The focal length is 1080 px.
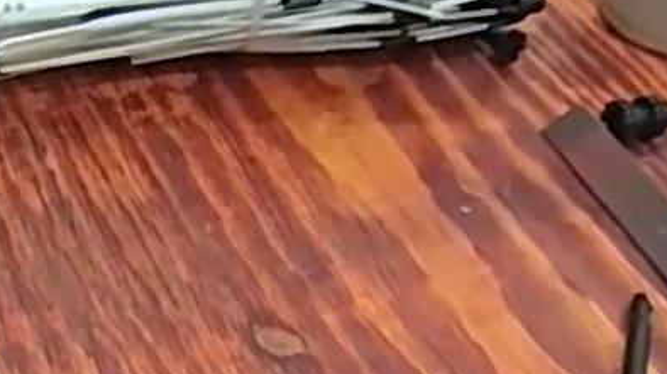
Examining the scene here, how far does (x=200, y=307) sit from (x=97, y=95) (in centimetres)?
15.4

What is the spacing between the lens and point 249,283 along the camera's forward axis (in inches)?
19.44

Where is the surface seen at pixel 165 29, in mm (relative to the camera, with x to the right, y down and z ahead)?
(-85, -80, 544)

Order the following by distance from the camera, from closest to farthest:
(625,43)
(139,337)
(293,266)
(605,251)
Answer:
(139,337)
(293,266)
(605,251)
(625,43)

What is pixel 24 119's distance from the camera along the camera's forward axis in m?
0.544

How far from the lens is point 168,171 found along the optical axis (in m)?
0.541

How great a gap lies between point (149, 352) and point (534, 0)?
0.317 metres

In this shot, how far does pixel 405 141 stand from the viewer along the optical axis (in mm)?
597

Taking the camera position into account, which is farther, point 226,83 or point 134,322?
point 226,83

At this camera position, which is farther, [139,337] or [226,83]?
[226,83]

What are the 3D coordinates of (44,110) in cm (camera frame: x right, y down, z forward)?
(-15.0, -4.0, 55.2)

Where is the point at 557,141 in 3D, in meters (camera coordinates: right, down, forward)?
(0.123, -0.025, 0.623)

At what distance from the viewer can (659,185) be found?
59.2 cm

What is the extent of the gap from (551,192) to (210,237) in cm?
18.7

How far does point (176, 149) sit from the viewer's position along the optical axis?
21.77 inches

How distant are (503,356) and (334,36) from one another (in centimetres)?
20.0

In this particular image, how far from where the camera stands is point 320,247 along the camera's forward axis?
1.711 ft

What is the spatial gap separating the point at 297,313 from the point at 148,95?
0.538 ft

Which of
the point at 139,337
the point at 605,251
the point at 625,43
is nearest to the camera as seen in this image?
the point at 139,337

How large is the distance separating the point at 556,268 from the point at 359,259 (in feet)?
0.316

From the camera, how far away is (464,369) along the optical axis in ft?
1.591

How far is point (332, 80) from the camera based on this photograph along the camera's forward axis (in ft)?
2.039

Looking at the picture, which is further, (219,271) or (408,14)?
(408,14)
